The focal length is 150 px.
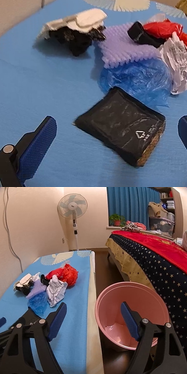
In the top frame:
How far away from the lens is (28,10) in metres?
0.35

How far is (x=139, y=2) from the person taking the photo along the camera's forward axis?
0.48 meters

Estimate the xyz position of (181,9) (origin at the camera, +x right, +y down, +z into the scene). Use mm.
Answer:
(691, -670, 942)

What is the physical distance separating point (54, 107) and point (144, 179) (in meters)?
0.13

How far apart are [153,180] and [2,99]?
202 mm

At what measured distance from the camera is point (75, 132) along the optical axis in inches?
6.39

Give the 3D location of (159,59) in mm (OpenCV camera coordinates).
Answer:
(93, -48, 200)

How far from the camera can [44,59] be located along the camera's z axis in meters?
0.24

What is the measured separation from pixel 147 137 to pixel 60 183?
0.327ft

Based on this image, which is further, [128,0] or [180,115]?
[128,0]

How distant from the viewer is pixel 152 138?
150mm

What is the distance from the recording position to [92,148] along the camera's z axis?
15.1cm

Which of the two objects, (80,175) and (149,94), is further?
(149,94)

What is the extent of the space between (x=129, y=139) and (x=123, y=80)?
79 millimetres

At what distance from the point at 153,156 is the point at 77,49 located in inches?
7.64

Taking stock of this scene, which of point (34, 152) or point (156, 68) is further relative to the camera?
point (156, 68)

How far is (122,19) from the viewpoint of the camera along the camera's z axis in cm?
37.8

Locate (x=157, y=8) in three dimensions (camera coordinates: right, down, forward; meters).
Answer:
(0.226, -0.308, 0.461)

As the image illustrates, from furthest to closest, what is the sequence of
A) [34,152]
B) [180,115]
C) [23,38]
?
1. [23,38]
2. [180,115]
3. [34,152]

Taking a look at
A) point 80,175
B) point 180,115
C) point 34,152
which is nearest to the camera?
point 34,152

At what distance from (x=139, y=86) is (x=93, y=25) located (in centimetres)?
12.3

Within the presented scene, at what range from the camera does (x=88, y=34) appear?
8.55 inches

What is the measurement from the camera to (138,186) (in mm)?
122
